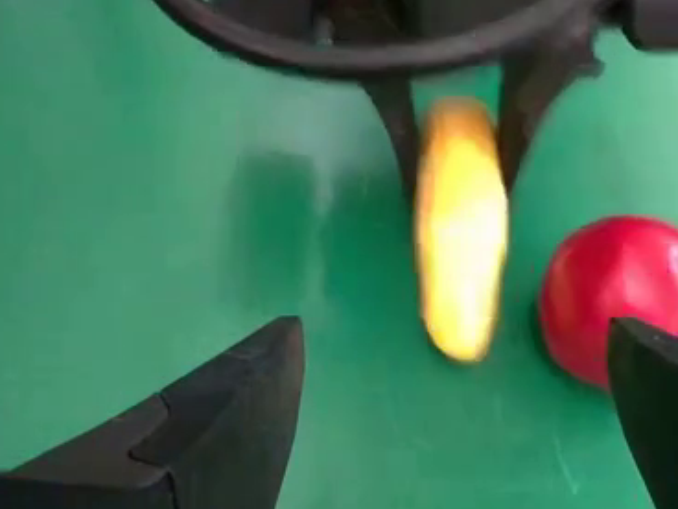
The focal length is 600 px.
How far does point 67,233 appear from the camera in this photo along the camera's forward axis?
26.0 centimetres

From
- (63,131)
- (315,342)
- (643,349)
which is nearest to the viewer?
(643,349)

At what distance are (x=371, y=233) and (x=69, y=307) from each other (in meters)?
0.123

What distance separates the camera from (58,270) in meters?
0.250

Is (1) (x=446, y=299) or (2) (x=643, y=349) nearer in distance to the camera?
(2) (x=643, y=349)

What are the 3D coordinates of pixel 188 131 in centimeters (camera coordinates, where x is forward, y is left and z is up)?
(29.8, 7.1, 5.9)

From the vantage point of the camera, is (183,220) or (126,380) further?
(183,220)

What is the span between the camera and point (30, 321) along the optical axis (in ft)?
0.777

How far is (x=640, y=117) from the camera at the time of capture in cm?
33.3

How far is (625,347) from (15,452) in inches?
7.75

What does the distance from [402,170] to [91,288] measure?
5.14 inches

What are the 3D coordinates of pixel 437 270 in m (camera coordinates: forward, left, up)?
(0.220, -0.037, -0.006)

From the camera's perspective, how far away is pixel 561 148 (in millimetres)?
312

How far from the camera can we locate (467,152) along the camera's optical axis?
23.0 centimetres

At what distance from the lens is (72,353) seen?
0.231 meters

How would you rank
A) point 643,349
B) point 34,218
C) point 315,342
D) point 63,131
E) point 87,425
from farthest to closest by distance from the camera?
point 63,131 > point 34,218 > point 315,342 > point 87,425 > point 643,349

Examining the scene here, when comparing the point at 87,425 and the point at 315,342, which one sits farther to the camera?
the point at 315,342

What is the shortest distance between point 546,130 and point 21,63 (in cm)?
27.1

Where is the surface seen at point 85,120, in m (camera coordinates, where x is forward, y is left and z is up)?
(0.297, 0.117, 0.063)

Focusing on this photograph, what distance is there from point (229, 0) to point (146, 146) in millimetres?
102

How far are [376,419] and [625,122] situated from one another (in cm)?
23.0

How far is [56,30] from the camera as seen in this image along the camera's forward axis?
33.3 cm

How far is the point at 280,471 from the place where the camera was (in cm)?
9.6
